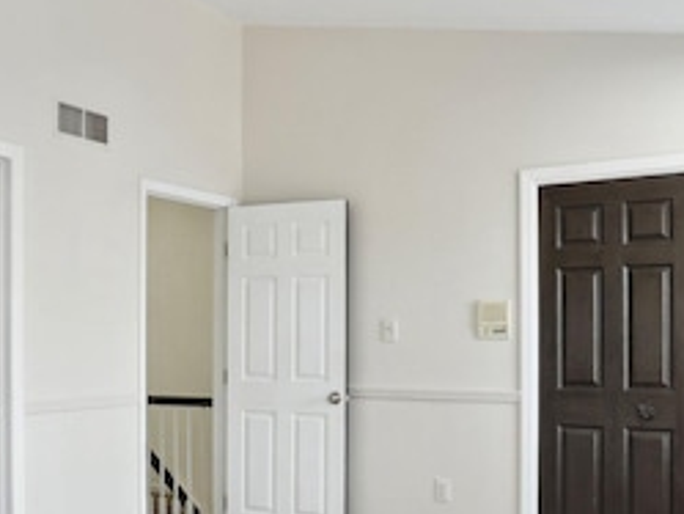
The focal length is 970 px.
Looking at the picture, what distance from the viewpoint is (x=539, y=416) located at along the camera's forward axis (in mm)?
4871

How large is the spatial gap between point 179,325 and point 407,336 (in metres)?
2.00

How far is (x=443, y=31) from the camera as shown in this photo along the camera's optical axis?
5.22m

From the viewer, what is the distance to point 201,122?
5377mm

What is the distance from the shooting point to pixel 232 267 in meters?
5.52

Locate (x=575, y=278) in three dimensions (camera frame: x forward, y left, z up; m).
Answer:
(4.84, -1.14, -0.12)

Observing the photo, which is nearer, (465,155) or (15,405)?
(15,405)

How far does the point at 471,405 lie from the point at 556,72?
5.60ft

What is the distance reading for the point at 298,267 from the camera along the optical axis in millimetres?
5350

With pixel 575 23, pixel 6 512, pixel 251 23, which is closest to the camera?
pixel 6 512

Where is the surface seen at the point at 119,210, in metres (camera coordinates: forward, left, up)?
(4.70, 1.09, 0.22)

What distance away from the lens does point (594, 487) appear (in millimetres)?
4715

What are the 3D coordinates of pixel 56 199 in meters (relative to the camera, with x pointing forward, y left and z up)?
(4.31, 1.28, 0.25)

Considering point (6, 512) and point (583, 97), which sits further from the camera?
point (583, 97)

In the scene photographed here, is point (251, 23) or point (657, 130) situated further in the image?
point (251, 23)

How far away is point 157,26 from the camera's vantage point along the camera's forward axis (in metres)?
5.06

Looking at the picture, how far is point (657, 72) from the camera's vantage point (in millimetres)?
4747

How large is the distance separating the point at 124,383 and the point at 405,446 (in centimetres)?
154

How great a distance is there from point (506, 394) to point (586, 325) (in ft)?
1.71

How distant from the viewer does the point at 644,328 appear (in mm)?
4669

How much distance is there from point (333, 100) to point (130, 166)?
1272 millimetres

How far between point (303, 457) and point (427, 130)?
1879 mm

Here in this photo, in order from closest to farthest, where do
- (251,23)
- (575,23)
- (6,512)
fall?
(6,512)
(575,23)
(251,23)
